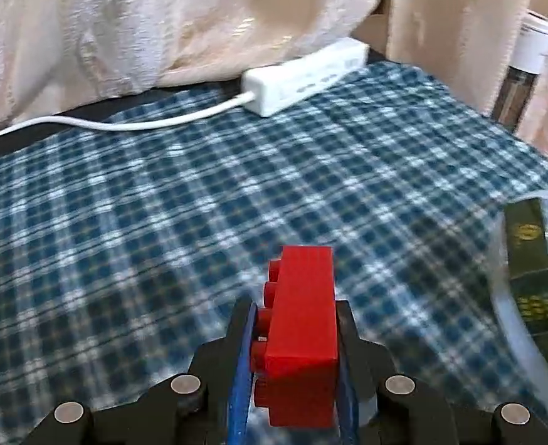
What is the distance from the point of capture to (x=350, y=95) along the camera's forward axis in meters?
0.43

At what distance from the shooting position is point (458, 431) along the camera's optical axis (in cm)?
6.6

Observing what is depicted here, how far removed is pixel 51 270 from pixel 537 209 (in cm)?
33.1

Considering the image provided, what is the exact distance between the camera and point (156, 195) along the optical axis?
299mm

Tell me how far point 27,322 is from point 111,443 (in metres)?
0.19

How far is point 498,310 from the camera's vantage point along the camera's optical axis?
0.637 ft

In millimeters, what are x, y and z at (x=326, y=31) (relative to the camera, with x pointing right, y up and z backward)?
(50, 188, -345)

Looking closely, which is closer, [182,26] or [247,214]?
[247,214]

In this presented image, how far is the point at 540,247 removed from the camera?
184 millimetres

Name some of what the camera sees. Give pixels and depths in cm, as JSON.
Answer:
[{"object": "blue checked tablecloth", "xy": [38, 262], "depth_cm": 24.6}, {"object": "bowl", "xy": [521, 324], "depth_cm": 18.3}, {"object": "red toy brick", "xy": [301, 337], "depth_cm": 10.3}]

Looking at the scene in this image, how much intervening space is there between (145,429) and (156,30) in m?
0.35

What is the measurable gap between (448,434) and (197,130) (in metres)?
0.35

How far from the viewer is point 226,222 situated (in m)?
0.28

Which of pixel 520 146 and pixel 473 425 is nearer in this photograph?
pixel 473 425

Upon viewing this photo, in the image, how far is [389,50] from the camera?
1.727ft

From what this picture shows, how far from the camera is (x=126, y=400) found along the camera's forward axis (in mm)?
185

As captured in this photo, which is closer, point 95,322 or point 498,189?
point 95,322

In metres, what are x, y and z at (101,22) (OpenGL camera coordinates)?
(-0.156, 0.177, -0.288)
